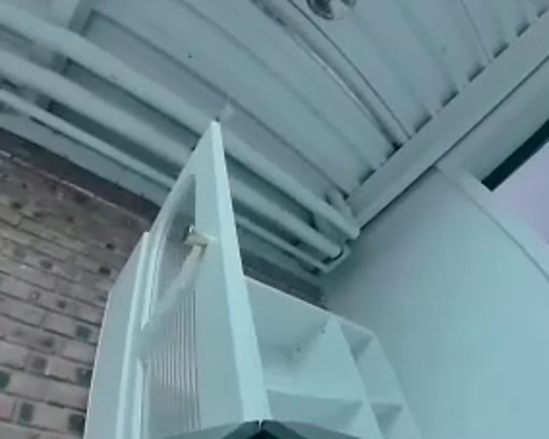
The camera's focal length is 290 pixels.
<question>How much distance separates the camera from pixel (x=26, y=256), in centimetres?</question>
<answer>The camera is 68.4 cm from pixel (x=26, y=256).</answer>
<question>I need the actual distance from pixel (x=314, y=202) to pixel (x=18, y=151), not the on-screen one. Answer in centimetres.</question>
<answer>Straight line: 131.5 cm.</answer>
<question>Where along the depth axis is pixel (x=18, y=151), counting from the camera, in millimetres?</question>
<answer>The camera is 930 mm from pixel (x=18, y=151).</answer>
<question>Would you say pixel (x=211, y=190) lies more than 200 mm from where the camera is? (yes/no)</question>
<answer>Yes</answer>
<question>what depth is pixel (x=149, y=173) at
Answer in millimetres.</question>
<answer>Roughly 1210 mm from the viewpoint.</answer>
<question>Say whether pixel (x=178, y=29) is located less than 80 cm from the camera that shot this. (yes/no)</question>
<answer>No</answer>
